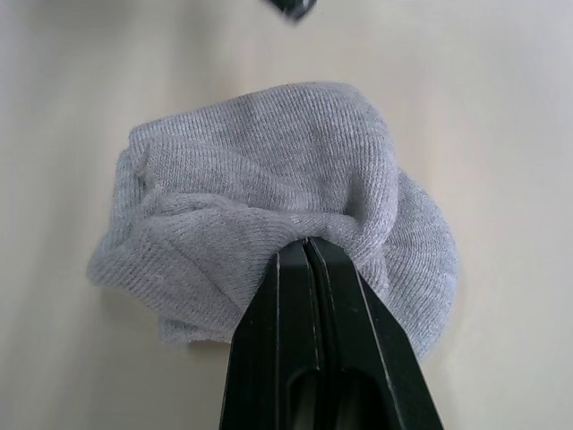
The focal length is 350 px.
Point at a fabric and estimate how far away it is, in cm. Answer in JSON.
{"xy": [224, 183], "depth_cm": 11.0}
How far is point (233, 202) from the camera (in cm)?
10.6
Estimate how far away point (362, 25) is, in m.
0.165
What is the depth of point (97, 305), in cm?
10.7
